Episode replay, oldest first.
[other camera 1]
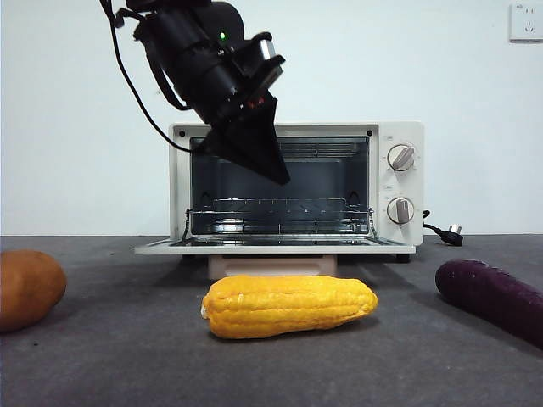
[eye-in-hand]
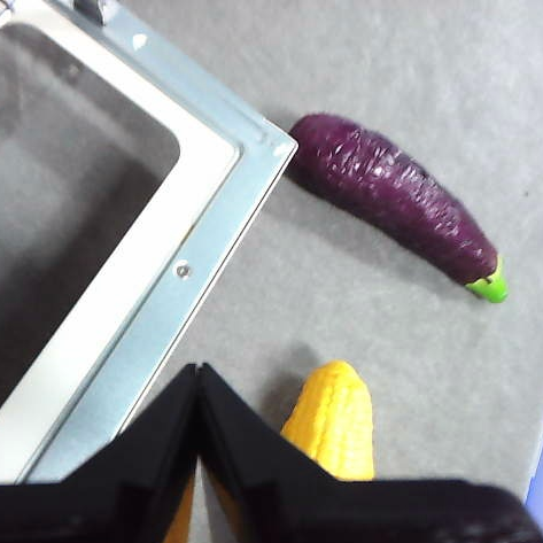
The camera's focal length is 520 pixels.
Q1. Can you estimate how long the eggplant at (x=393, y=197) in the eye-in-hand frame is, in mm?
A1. 147 mm

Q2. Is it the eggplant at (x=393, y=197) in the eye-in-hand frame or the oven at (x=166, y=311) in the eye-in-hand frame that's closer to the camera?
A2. the oven

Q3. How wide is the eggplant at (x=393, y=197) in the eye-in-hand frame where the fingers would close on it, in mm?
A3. 41 mm

